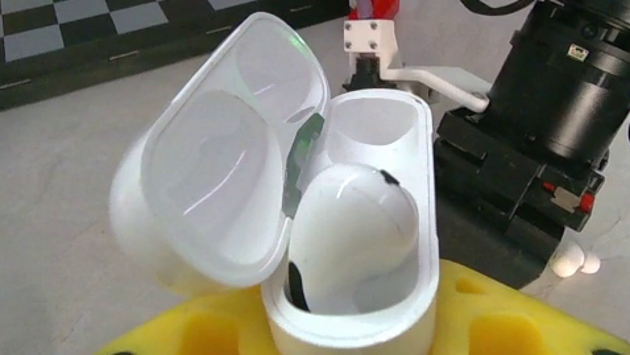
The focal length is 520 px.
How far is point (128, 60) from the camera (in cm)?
42.2
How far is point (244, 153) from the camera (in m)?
0.069
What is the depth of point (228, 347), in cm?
6.8
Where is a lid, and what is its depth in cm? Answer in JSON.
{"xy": [226, 152], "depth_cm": 6.6}
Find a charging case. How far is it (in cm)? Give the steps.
Position in the image: (208, 185)
Edge pixels: (170, 104), (435, 296)
Apparent span = sqrt((435 - 170)^2 + (296 - 104)^2) = 327 px
Actual span ≈ 3.8 cm
Depth = focal length * actual span / apparent span = 520 * 3.8 / 327 = 6.0 cm
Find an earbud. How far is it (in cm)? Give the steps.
Position in the image: (355, 225)
Edge pixels: (291, 235), (416, 244)
Apparent span = sqrt((416 - 291)^2 + (244 - 235)^2) = 125 px
Actual span ≈ 1.4 cm
Depth = focal length * actual span / apparent span = 520 * 1.4 / 125 = 5.8 cm
